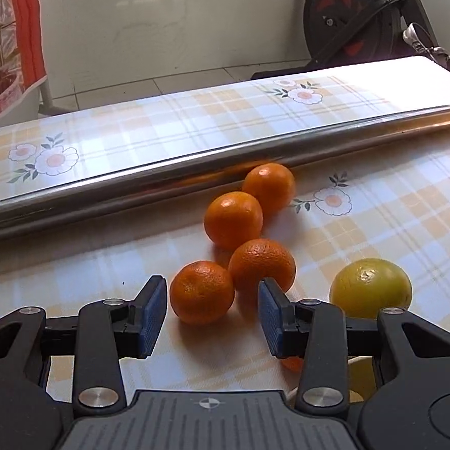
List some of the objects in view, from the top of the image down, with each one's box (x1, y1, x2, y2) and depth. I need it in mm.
- orange fruit: [242, 163, 296, 217], 255 mm
- orange fruit: [204, 191, 263, 251], 229 mm
- orange fruit: [229, 238, 296, 301], 205 mm
- green citrus fruit: [330, 258, 412, 319], 186 mm
- orange fruit: [168, 261, 235, 325], 195 mm

